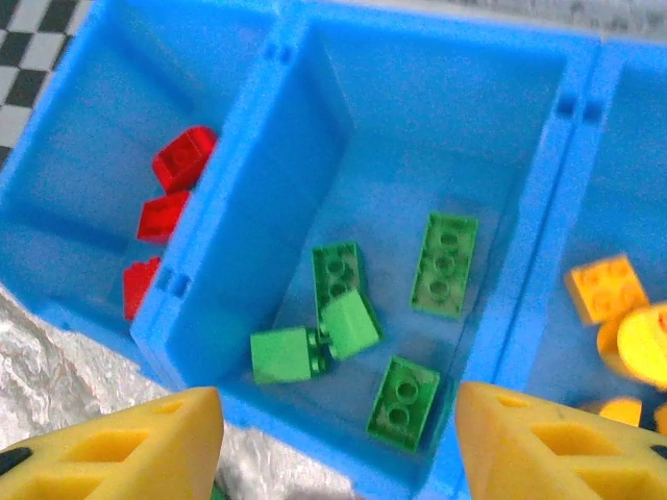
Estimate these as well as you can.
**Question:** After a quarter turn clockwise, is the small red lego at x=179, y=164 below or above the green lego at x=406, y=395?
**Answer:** above

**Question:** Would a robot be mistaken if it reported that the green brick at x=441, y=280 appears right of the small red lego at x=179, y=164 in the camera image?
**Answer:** no

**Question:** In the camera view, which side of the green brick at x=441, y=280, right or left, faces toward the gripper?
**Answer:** left

